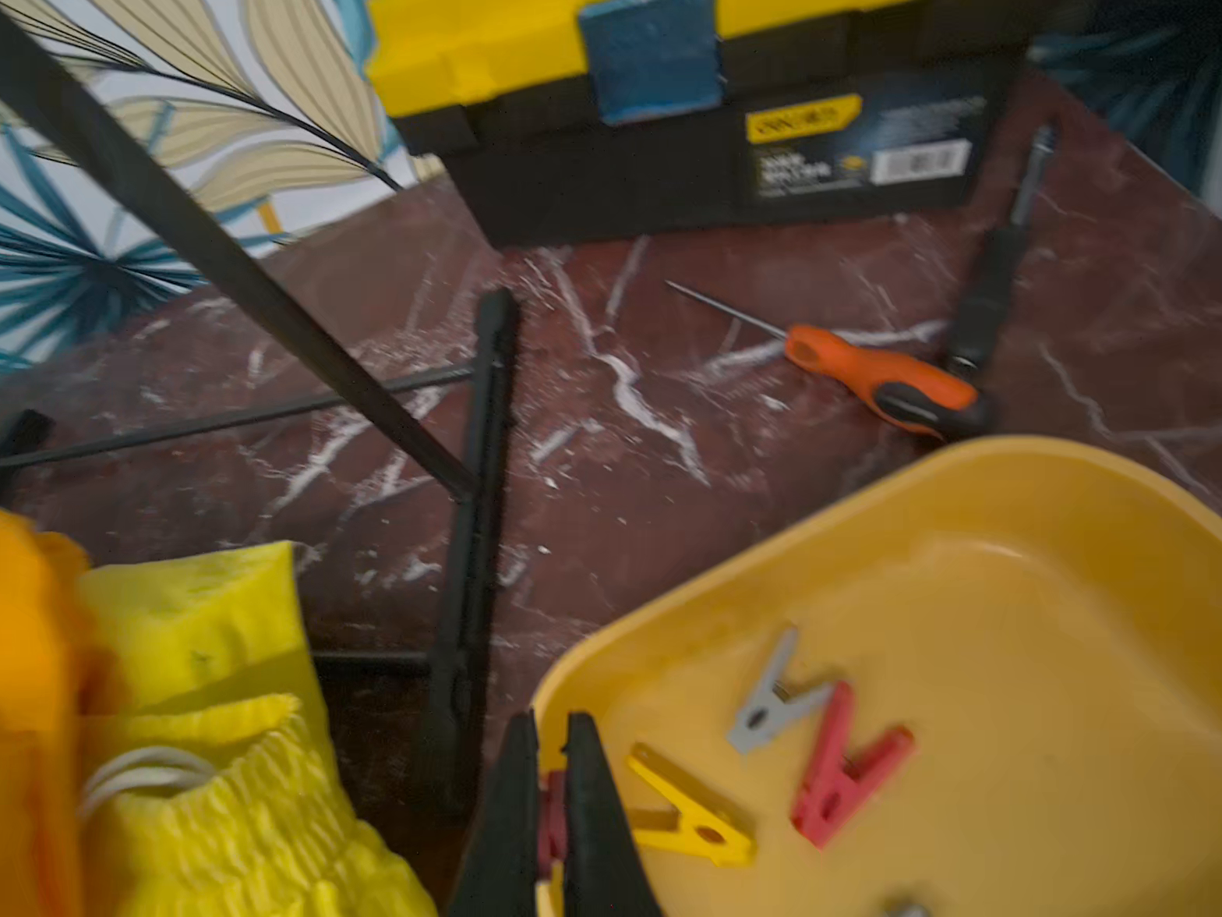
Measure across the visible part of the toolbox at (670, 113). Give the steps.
True span: about 33.8 cm
Endpoints: (388, 113), (999, 113)
Span in the image = 999 - 388 = 611 px
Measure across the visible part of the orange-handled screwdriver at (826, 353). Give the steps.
True span: about 19.5 cm
Endpoints: (670, 280), (988, 430)
Span in the image = sqrt((988 - 670)^2 + (430 - 280)^2) = 352 px
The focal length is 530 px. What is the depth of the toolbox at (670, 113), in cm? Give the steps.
Depth = focal length * true span / span in the image = 530 * 33.8 / 611 = 29.3 cm
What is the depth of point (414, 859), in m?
0.259
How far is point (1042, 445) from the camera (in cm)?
18.6
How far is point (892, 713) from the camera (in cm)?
21.6
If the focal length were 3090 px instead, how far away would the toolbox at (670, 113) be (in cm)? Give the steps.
Depth = focal length * true span / span in the image = 3090 * 33.8 / 611 = 170.9 cm
